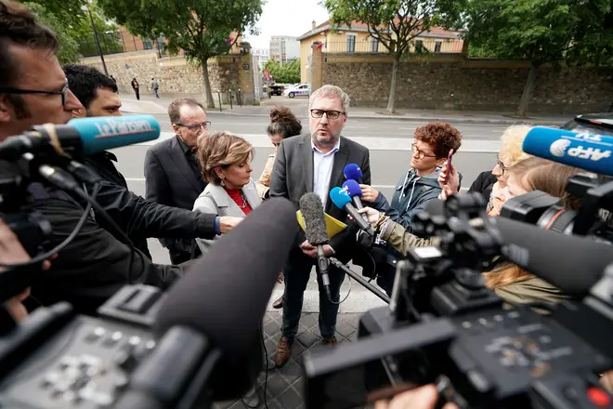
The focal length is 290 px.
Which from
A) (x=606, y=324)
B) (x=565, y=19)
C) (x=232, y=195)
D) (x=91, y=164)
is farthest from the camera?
(x=565, y=19)

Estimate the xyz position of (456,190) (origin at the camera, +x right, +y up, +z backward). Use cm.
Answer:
(111, 11, -216)

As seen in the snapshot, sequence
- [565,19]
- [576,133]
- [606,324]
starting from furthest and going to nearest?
[565,19]
[576,133]
[606,324]

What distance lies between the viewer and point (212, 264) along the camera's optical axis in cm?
56

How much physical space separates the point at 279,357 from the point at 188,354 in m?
2.15

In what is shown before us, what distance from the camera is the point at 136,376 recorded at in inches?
15.5

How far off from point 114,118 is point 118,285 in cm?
60

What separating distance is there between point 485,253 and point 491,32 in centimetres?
2072

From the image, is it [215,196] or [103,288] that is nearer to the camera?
[103,288]

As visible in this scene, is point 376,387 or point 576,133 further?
point 576,133

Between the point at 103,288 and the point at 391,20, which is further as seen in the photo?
the point at 391,20

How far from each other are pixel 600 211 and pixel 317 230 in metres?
1.21

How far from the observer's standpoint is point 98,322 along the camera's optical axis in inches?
22.3

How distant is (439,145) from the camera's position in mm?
2229

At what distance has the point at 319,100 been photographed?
2338 mm

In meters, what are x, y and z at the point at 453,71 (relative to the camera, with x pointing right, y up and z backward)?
(10.03, 9.08, -19.95)

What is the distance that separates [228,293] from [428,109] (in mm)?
23332

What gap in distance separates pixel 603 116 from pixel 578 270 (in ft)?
12.0

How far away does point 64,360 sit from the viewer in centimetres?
49

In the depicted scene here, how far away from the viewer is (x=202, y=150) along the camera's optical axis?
207 centimetres

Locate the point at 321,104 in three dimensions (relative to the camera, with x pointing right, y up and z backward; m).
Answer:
(0.12, 0.79, -2.31)

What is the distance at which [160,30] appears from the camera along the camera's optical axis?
16.3 metres

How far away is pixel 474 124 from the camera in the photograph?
16.1 metres
